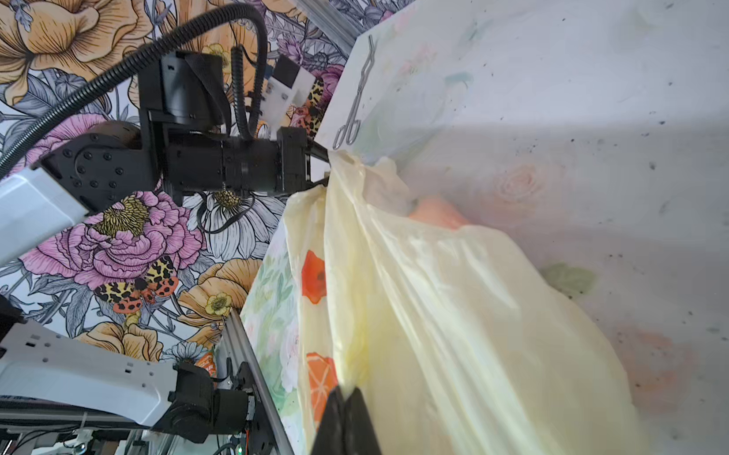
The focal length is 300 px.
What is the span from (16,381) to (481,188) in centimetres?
52.1

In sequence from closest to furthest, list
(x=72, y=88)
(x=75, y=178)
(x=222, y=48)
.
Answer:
(x=75, y=178) < (x=72, y=88) < (x=222, y=48)

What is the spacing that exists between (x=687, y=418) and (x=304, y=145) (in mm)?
327

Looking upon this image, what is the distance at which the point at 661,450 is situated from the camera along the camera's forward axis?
0.549 feet

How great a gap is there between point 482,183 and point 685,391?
197 mm

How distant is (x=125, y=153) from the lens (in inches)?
9.90

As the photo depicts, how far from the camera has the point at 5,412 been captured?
0.516m

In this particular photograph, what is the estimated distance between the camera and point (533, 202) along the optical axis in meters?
0.268

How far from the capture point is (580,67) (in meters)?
0.282

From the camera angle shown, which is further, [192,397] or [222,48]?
[222,48]

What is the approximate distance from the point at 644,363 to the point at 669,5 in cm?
25.0

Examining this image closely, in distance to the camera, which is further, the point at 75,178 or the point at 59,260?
the point at 59,260

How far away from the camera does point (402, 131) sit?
17.82 inches

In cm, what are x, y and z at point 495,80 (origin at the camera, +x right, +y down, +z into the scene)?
(14.6, -15.4, 35.1)

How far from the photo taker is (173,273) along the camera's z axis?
67.2 cm

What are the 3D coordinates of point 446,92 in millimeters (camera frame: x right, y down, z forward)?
(107, -166, 408)

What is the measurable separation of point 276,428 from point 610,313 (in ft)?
1.414

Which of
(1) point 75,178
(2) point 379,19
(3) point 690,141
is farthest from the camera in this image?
(2) point 379,19

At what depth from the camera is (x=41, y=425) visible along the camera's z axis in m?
0.557

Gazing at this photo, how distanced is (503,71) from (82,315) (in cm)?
86.8

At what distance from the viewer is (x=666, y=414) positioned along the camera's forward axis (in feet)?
0.560

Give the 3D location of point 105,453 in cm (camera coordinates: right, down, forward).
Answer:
(-98.2, 79.9, 102.8)

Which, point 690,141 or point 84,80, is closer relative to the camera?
point 690,141
